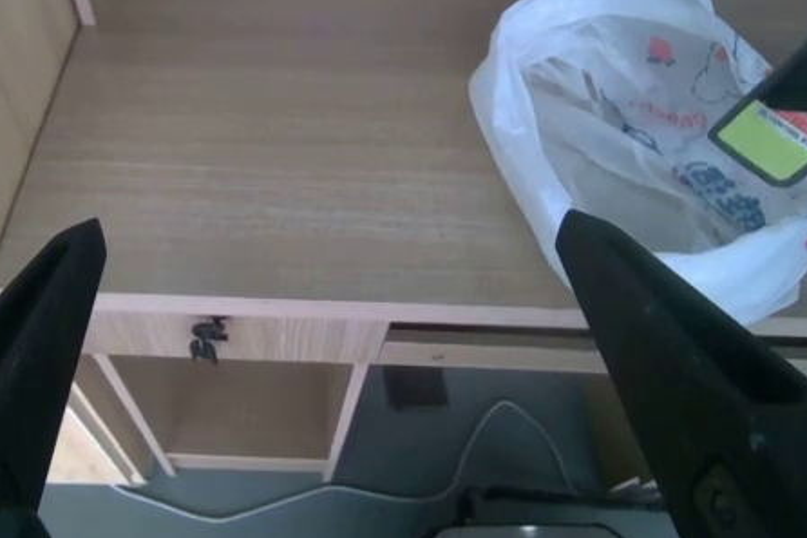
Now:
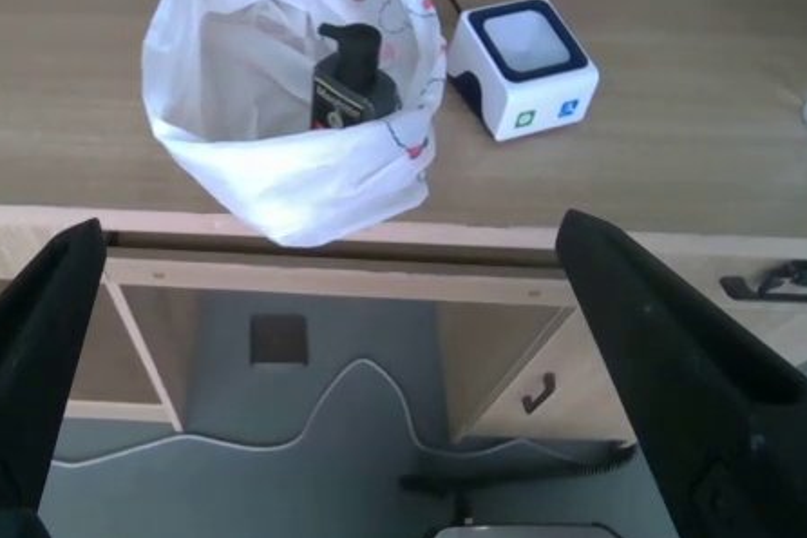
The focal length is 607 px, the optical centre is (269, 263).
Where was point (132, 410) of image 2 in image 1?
[285, 464]
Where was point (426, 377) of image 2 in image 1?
[571, 421]
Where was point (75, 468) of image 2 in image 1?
[223, 522]
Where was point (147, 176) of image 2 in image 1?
[478, 264]
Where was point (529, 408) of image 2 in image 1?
hidden
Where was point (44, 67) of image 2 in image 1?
[317, 134]
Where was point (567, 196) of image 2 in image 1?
out of view
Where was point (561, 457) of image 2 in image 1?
hidden
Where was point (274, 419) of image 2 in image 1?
[421, 468]
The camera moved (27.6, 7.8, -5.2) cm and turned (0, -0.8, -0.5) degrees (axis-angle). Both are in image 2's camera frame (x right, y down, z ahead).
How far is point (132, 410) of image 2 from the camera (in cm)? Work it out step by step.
Match in image 1: (285, 464)
Lens distortion: small
Without the rotation = (285, 464) rotated by (0, 0.8, 0.5) degrees = (292, 464)
Shift in x = 292 - 132 = 160 px
Pixels from centre = 292 - 269 = 23 px
Depth = (focal length × move right - pixels from centre × move ahead) / shift = (607 × 27.6 - 23 × (-5.2)) / 160 = (16753.2 - (-119.6)) / 160 = 16872.8 / 160 = 105.5 cm
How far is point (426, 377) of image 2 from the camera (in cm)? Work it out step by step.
Match in image 1: (571, 421)
Lens distortion: small
Without the rotation = (571, 421) rotated by (0, 0.8, 0.5) degrees = (580, 425)
Shift in x = 580 - 426 = 154 px
Pixels from centre = 580 - 269 = 311 px
Depth = (focal length × move right - pixels from centre × move ahead) / shift = (607 × 27.6 - 311 × (-5.2)) / 154 = (16753.2 - (-1617.2)) / 154 = 18370.4 / 154 = 119.3 cm
